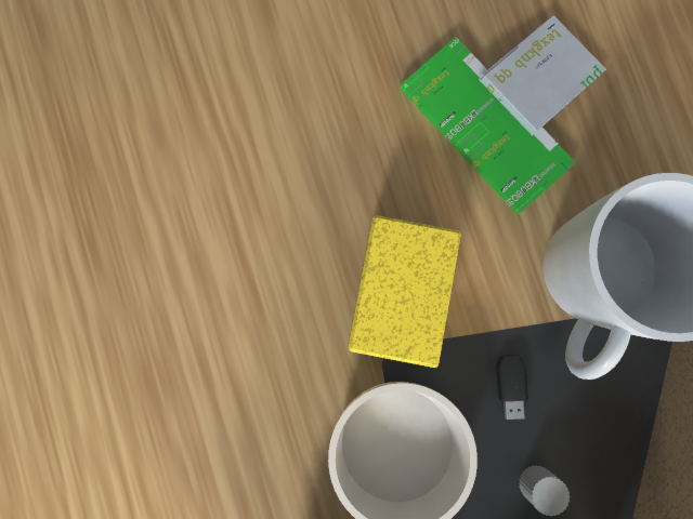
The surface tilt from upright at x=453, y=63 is 90°.
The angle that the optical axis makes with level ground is 85°.
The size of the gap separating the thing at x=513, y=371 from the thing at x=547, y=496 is 3.3 cm.
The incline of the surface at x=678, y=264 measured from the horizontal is 84°.
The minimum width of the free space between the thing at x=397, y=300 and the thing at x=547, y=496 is 9.6 cm.
